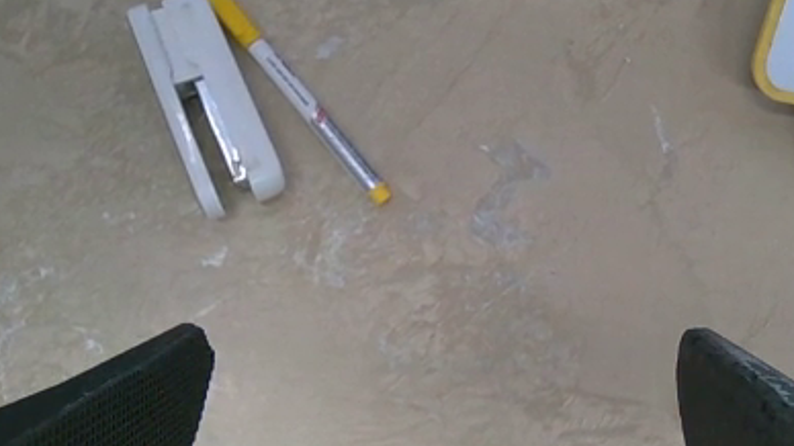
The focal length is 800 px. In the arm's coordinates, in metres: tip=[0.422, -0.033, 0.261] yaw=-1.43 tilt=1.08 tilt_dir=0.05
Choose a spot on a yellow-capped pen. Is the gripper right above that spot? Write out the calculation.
Yellow-capped pen: pixel (238, 23)
Spot straight below the gripper: (376, 386)
Offset right in the picture ≈ -0.075 m
Offset up in the picture ≈ 0.172 m
Picture right, in the arm's axes = (cos(yaw), sin(yaw)) = (cos(-1.43), sin(-1.43)) = (0.140, -0.990)
Picture up, in the arm's axes = (-sin(yaw), cos(yaw)) = (0.990, 0.140)
Move = offset right × picture right + offset up × picture up = -0.075 × (0.140, -0.990) + 0.172 × (0.990, 0.140) = (0.160, 0.098) m
Target = tip + move = (0.422, -0.033) + (0.160, 0.098) = (0.582, 0.065) m
Length of the move = √(0.160² + 0.098²) = 0.188 m
Lined up (within 0.02 m)? 0.188 ≥ 0.02, so no
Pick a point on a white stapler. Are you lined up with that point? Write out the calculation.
White stapler: pixel (183, 43)
Spot straight below the gripper: (376, 386)
Offset right in the picture ≈ -0.097 m
Offset up in the picture ≈ 0.152 m
Picture right, in the arm's axes = (cos(yaw), sin(yaw)) = (cos(-1.43), sin(-1.43)) = (0.140, -0.990)
Picture up, in the arm's axes = (-sin(yaw), cos(yaw)) = (0.990, 0.140)
Move = offset right × picture right + offset up × picture up = -0.097 × (0.140, -0.990) + 0.152 × (0.990, 0.140) = (0.137, 0.117) m
Target = tip + move = (0.422, -0.033) + (0.137, 0.117) = (0.559, 0.084) m
Length of the move = √(0.137² + 0.117²) = 0.180 m
Lined up (within 0.02 m)? 0.180 ≥ 0.02, so no
